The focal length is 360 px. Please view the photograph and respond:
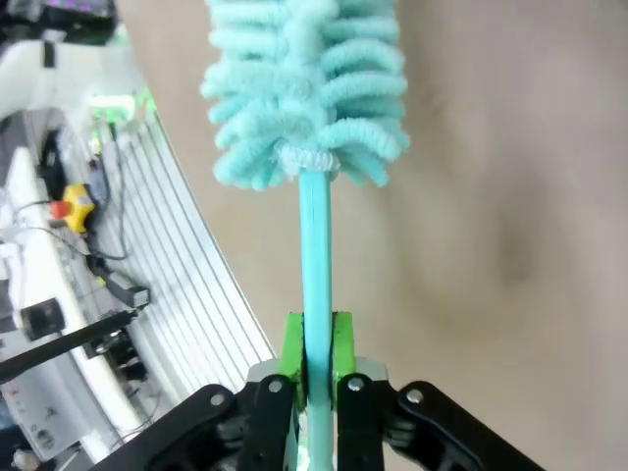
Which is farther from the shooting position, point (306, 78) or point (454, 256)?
point (454, 256)

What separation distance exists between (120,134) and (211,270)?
30.7cm

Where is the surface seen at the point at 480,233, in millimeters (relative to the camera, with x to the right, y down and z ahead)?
(118, -6, 233)

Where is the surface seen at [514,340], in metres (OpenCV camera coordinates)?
(0.153, 0.075, 0.233)

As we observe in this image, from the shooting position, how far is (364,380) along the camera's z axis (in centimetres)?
10.0

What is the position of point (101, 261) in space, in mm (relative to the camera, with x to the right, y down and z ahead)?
(-474, 43, 690)

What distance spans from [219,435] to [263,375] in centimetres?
2.5

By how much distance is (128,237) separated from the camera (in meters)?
0.637

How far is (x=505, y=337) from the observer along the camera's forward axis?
23.6 centimetres

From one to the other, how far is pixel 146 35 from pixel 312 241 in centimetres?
38.9

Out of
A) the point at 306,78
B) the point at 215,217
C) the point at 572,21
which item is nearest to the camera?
the point at 306,78

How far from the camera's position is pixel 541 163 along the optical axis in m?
0.203

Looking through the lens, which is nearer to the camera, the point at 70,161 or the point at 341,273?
the point at 341,273

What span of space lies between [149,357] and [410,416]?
74.8 centimetres

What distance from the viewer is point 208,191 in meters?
0.334

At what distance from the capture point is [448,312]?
0.253m

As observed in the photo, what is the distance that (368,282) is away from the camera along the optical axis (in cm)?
27.9

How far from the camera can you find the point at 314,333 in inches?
4.73

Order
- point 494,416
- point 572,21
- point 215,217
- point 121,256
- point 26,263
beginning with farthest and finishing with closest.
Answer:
point 26,263 > point 121,256 > point 215,217 > point 494,416 > point 572,21

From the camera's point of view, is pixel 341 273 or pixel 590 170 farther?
pixel 341 273

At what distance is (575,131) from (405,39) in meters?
0.139

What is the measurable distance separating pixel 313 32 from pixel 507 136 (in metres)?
0.178

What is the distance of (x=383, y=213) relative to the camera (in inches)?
10.34
